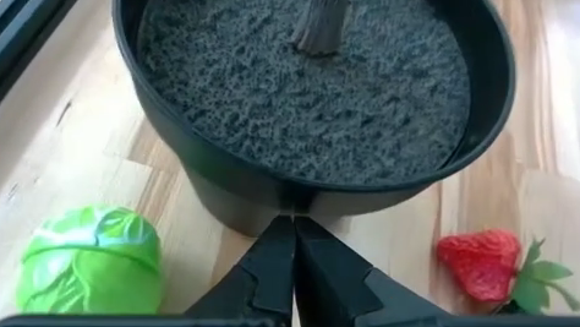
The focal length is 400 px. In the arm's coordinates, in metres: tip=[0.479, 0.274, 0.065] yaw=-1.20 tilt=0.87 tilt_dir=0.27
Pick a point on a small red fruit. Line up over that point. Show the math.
Small red fruit: at (479, 255)
Where the gripper would land: (300, 237)
Offset right in the picture ≈ 0.092 m
Offset up in the picture ≈ 0.015 m (measured in the arm's xy plane; from this camera angle, the point appears below the landing spot)
Picture right, in the arm's axes = (cos(yaw), sin(yaw)) = (cos(-1.20), sin(-1.20)) = (0.362, -0.932)
Picture up, in the arm's axes = (-sin(yaw), cos(yaw)) = (0.932, 0.362)
Move = offset right × picture right + offset up × picture up = 0.092 × (0.362, -0.932) + 0.015 × (0.932, 0.362) = (0.047, -0.080) m
Goal = tip + move = (0.479, 0.274) + (0.047, -0.080) = (0.526, 0.194) m
Distance to move = √(0.047² + (-0.080)²) = 0.093 m
Lined up already (within 0.02 m)? 0.093 ≥ 0.02, so no
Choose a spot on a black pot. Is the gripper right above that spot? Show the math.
Black pot: at (215, 168)
Where the gripper would land: (300, 237)
Offset right in the picture ≈ -0.024 m
Offset up in the picture ≈ 0.011 m
Picture right, in the arm's axes = (cos(yaw), sin(yaw)) = (cos(-1.20), sin(-1.20)) = (0.362, -0.932)
Picture up, in the arm's axes = (-sin(yaw), cos(yaw)) = (0.932, 0.362)
Move = offset right × picture right + offset up × picture up = -0.024 × (0.362, -0.932) + 0.011 × (0.932, 0.362) = (0.002, 0.026) m
Goal = tip + move = (0.479, 0.274) + (0.002, 0.026) = (0.481, 0.300) m
Distance to move = √(0.002² + 0.026²) = 0.026 m
Lined up (within 0.02 m)? 0.026 ≥ 0.02, so no
